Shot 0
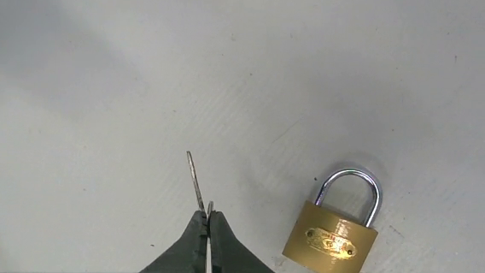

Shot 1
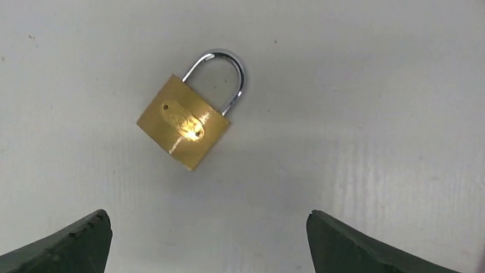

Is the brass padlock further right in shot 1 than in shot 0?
no
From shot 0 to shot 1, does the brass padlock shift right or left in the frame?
left
